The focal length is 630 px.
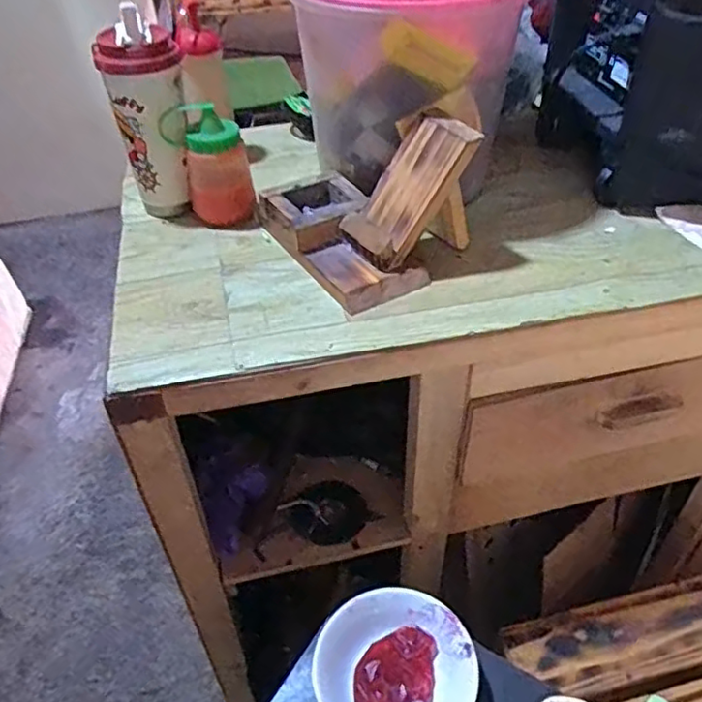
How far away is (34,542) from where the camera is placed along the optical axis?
5.390ft

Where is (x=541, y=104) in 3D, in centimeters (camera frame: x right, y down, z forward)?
(25.8, -33.3, 86.1)

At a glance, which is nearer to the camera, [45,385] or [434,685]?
[434,685]

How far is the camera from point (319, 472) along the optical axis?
86.1 centimetres

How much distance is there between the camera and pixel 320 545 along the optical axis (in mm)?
793

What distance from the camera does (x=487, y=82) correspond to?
2.234 feet

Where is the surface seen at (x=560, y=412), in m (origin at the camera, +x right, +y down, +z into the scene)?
(0.229, 0.068, 0.689)

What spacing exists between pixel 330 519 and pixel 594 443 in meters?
0.341

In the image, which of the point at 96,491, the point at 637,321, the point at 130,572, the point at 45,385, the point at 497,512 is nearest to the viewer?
the point at 637,321

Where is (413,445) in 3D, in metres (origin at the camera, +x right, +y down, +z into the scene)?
(0.070, 0.105, 0.696)

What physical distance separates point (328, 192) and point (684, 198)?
1.321 ft

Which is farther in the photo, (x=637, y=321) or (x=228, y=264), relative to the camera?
(x=228, y=264)

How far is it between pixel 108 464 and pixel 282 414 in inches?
45.27

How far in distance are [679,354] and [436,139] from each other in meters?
0.347

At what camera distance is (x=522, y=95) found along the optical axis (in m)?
0.869

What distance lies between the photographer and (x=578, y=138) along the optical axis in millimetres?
832

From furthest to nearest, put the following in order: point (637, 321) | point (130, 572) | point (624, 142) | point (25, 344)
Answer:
point (25, 344)
point (130, 572)
point (624, 142)
point (637, 321)

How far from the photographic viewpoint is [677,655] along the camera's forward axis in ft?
2.481

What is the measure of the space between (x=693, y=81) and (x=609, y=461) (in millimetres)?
442

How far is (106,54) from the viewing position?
2.197 feet

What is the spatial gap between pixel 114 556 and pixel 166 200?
116.9 centimetres

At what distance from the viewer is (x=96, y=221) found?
2737 mm

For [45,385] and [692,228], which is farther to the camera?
[45,385]
